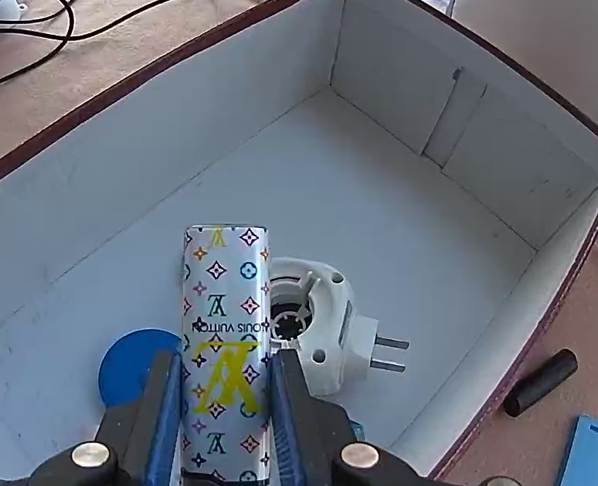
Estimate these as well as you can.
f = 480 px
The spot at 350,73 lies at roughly 31.0 cm from the camera.
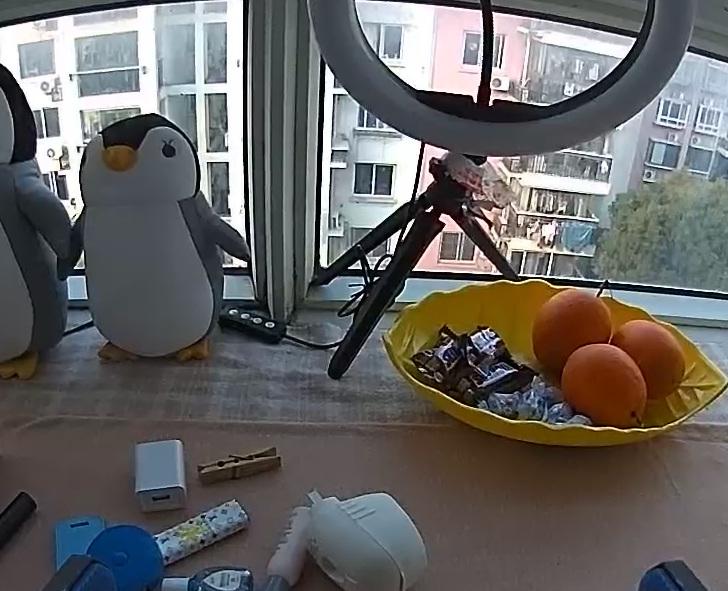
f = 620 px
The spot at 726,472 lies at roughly 44.7 cm from the camera.
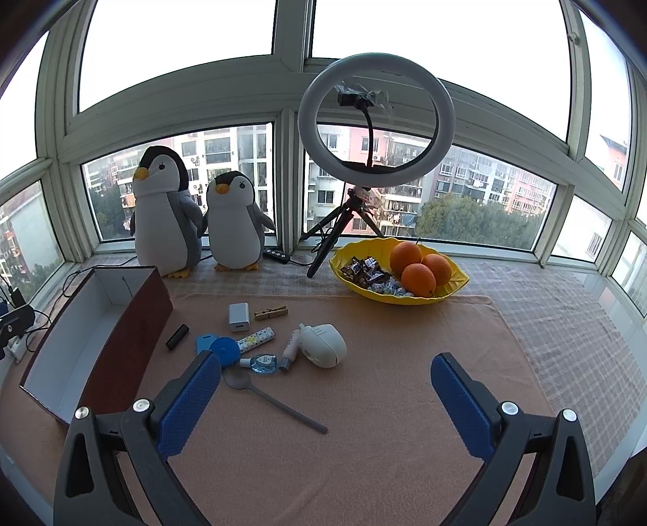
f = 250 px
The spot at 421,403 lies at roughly 31.5 cm from the camera.
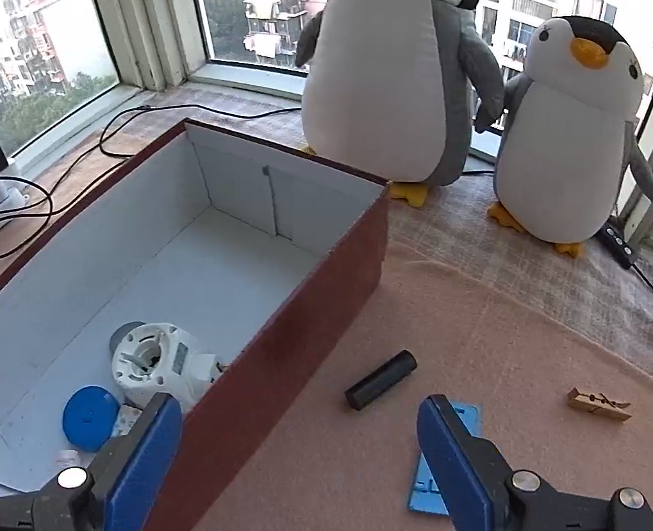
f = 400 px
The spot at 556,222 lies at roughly 32.0 cm from the camera.
